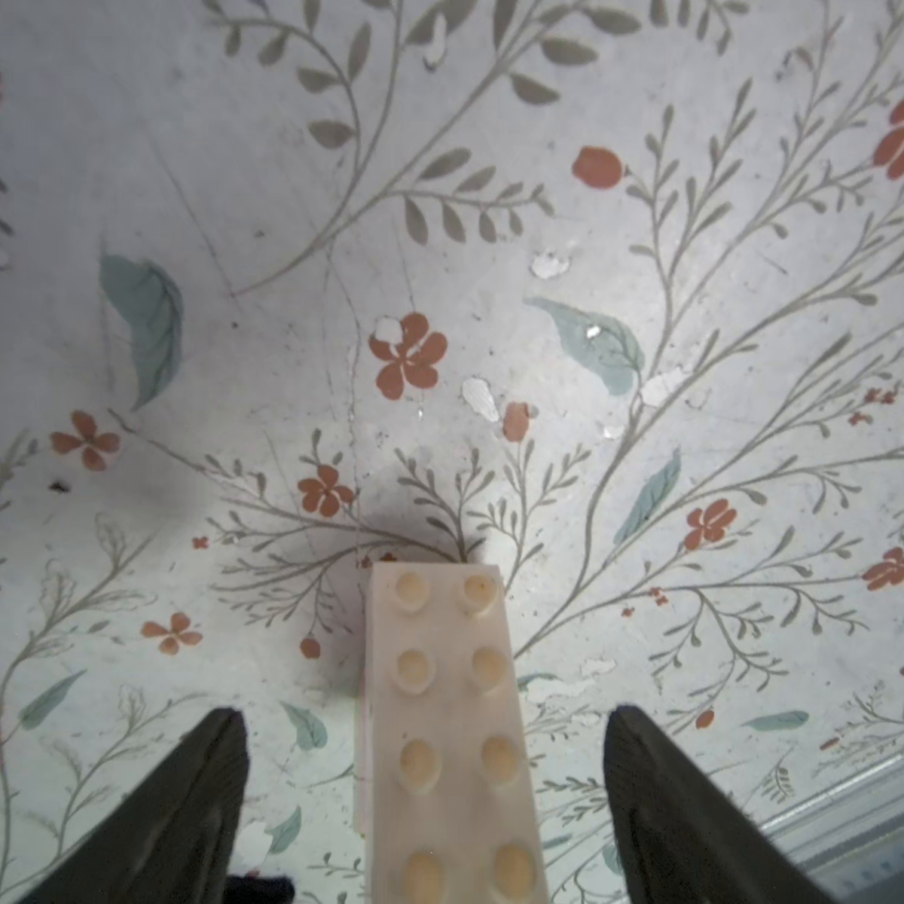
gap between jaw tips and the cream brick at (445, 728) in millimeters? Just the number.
4
